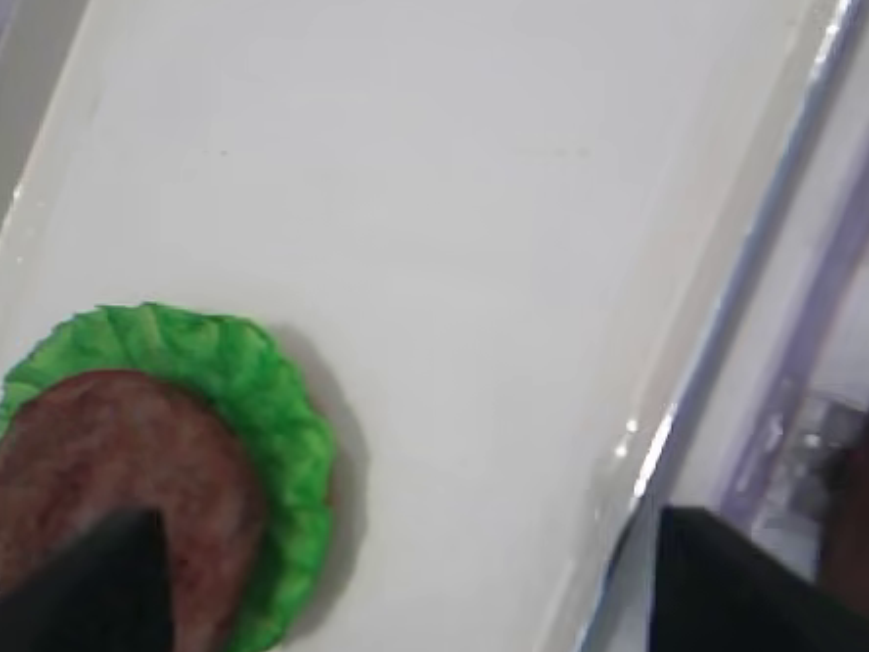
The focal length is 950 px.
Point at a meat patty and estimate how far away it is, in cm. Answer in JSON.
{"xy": [108, 441], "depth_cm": 27.7}
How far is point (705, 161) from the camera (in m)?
0.285
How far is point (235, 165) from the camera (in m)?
0.324
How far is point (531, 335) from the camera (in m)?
0.297
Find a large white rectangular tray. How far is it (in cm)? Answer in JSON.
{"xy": [470, 159], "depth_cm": 30.4}
